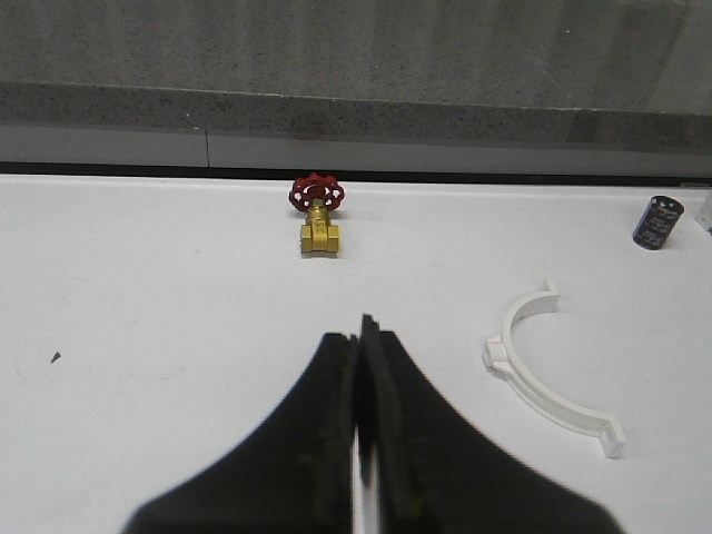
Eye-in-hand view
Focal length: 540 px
> Hey, which is nearer the camera, the spot at (544, 482) or the spot at (52, 209)?
A: the spot at (52, 209)
B: the spot at (544, 482)
B
> Hey, which is nearer the camera, the spot at (161, 274) or the spot at (385, 381)?
A: the spot at (161, 274)
B: the spot at (385, 381)
B
> Hey, which is nearer the camera, the spot at (643, 343) or the spot at (394, 412)?
A: the spot at (643, 343)
B: the spot at (394, 412)
B
> Tell me the distance from the viewpoint to the spot at (81, 265).
A: 45.1 centimetres
B: 21.2 centimetres
A
> Give the 3D distance separating the spot at (394, 412) and the spot at (161, 274).
A: 87.4 centimetres
B: 40.5 centimetres
C: 59.5 centimetres
D: 128.4 centimetres
B
> Now find how far the spot at (643, 343) is from the spot at (52, 209).
A: 155.8 centimetres
B: 90.4 centimetres
C: 268.4 centimetres
D: 52.5 centimetres
D
